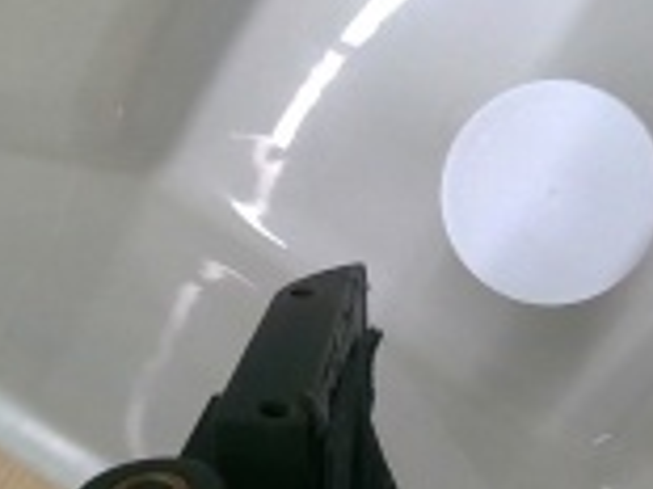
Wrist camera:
What distance separates pixel (x=360, y=40) from the camera? Answer: 22.3cm
How much extra distance from the camera does pixel (x=259, y=27) have compared with pixel (x=90, y=217)? Answer: 3.4cm
Calculate the distance from pixel (x=90, y=217) to pixel (x=334, y=103). Answer: 6.6cm
Can you tell how far pixel (x=334, y=103) is from the camera? Answer: 22.5cm
How far is pixel (x=99, y=115) from where the picture was taken? Answer: 22.7cm
the camera and pixel (x=10, y=158) more than 40cm apart? (yes/no) Answer: no
